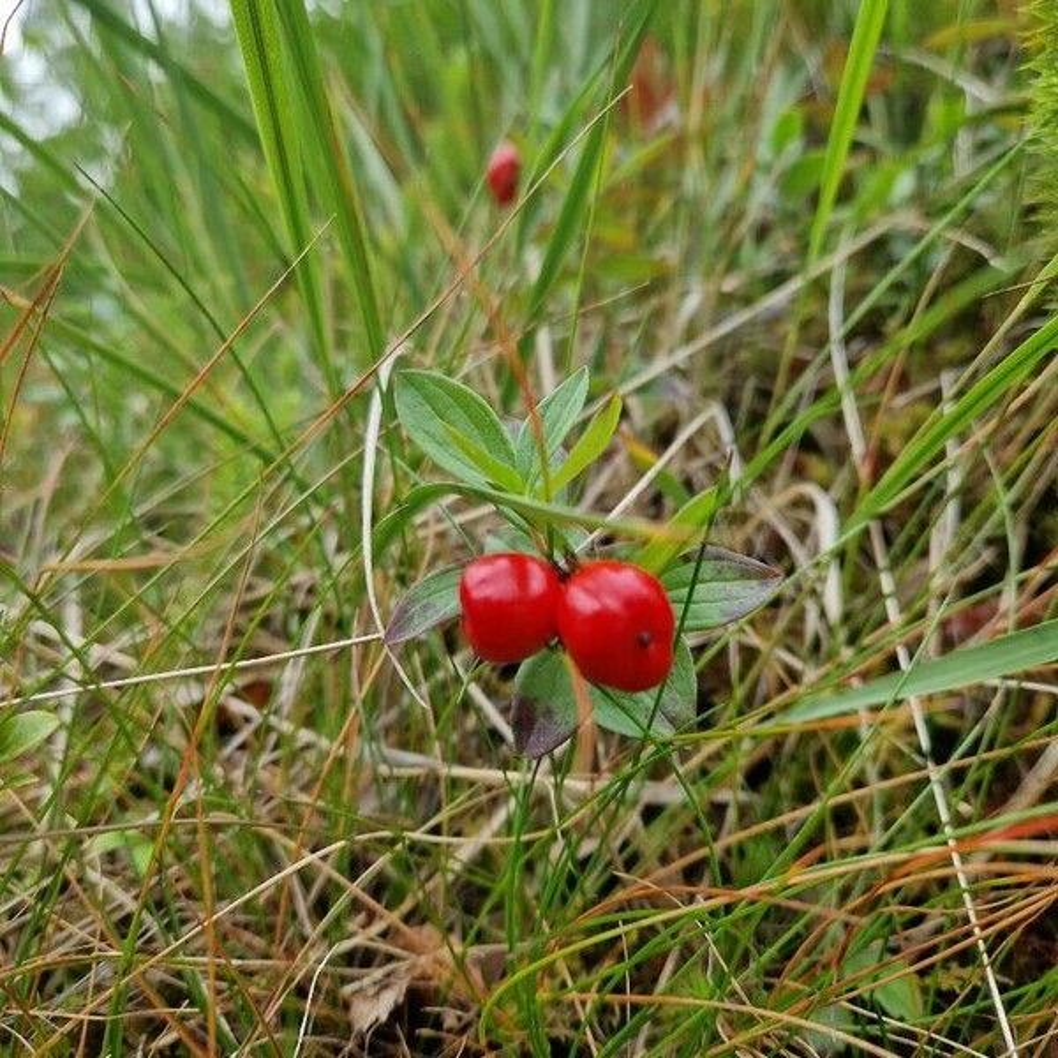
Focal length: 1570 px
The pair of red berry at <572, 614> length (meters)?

~0.015m

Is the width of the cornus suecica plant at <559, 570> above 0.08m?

no

